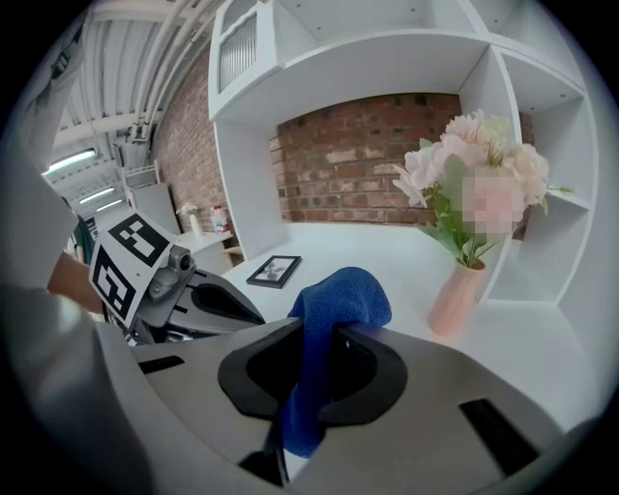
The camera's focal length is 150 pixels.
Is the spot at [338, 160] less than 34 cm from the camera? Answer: No
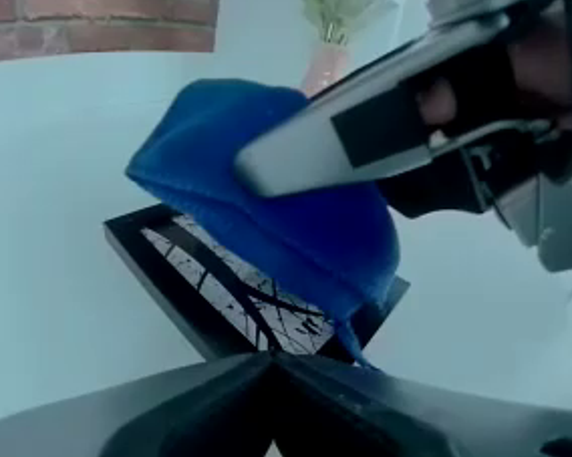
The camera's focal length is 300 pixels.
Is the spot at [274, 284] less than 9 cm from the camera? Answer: No
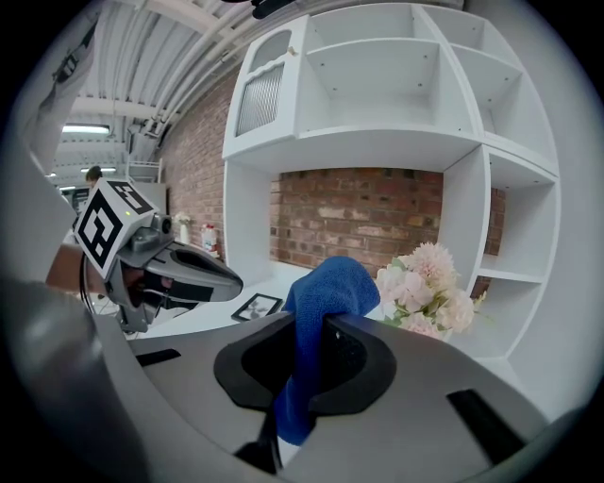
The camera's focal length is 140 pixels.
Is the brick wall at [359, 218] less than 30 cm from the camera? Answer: No
